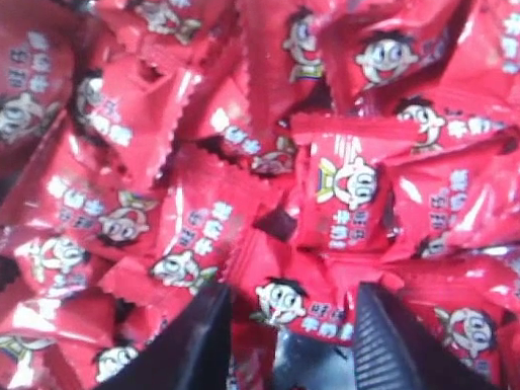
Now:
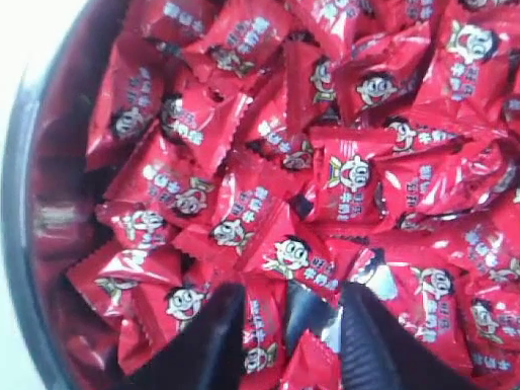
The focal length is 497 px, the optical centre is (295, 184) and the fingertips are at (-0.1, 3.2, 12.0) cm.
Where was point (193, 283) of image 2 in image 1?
[132, 337]
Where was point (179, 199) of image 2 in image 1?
[105, 222]
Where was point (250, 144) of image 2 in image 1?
[202, 142]
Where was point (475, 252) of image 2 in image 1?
out of view
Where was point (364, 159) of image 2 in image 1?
[370, 163]
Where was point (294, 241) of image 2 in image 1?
[281, 285]
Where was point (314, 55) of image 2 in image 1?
[287, 7]
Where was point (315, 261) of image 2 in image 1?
[314, 307]
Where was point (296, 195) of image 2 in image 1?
[274, 209]
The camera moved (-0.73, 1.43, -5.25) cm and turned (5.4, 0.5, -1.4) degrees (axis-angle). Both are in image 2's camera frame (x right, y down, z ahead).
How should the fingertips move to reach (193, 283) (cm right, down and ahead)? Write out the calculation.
In image 1: (132, 337)
Lens distortion: small
Corrected for the turn = (132, 337) rotated by (-5.4, -0.5, 1.4) degrees = (117, 386)
Shift in y = 386 - 283 = 103 px
Pixels from centre = 386 - 184 = 202 px
Depth = (focal length * move down - pixels from centre * move ahead) / shift = (497 * 1.43 - 202 * (-5.25)) / 103 = (710.71 - (-1060.5)) / 103 = 1771.21 / 103 = 17.2 cm
Right of the camera = (x - centre x) * depth / focal length = (193 - 295) * 17.2 / 497 = -3.5 cm
Down from the camera = (y - centre y) * depth / focal length = (283 - 184) * 17.2 / 497 = 3.4 cm
From the fingertips = (right, down, depth) - fingertips = (-3.5, 3.4, 17.2) - (-0.1, 3.2, 12.0) = (-3.4, 0.2, 5.2) cm
If I closed now, would that point be between the fingertips? no
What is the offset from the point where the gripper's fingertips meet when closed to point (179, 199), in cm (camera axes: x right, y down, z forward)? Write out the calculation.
In image 1: (105, 222)
Lens distortion: small
Corrected for the turn = (105, 222) rotated by (-5.4, -0.5, 1.4) degrees = (96, 265)
Shift in x = 96 - 179 = -83 px
Pixels from centre = 96 - 295 = -199 px
Depth = (focal length * move right - pixels from centre * move ahead) / shift = (497 * (-0.73) - (-199) * (-5.25)) / (-83) = (-362.81 - 1044.75) / (-83) = -1407.56 / (-83) = 17.0 cm
Right of the camera = (x - centre x) * depth / focal length = (179 - 295) * 17.0 / 497 = -4.0 cm
Down from the camera = (y - centre y) * depth / focal length = (199 - 184) * 17.0 / 497 = 0.5 cm
From the fingertips = (right, down, depth) - fingertips = (-4.0, 0.5, 17.0) - (-0.1, 3.2, 12.0) = (-3.9, -2.7, 5.0) cm
If I closed now, would that point be between the fingertips? no
